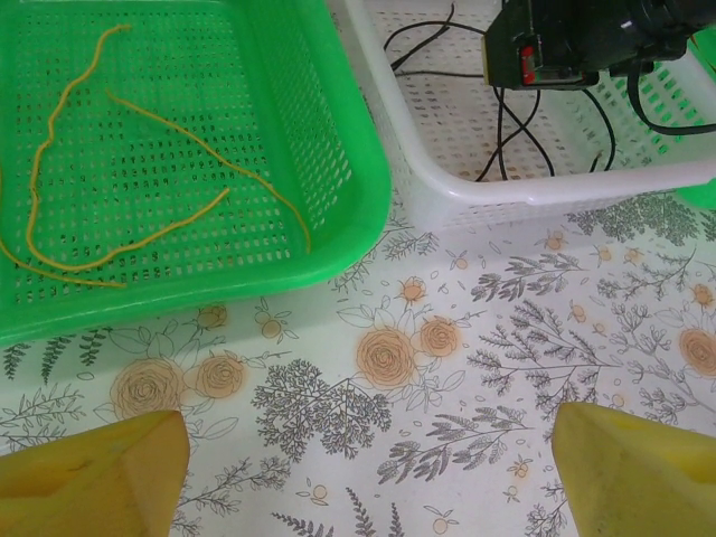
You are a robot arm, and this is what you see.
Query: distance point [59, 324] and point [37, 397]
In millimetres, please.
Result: Just about 105 millimetres.
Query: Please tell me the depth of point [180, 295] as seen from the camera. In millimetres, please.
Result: The camera is 184 millimetres from point [180, 295].
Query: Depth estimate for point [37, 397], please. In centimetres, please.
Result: I'd estimate 24.2 centimetres.
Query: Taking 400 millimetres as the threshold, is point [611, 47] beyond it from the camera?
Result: Nope.
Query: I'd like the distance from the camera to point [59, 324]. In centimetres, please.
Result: Looks like 17.3 centimetres.
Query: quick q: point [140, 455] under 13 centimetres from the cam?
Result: Yep.
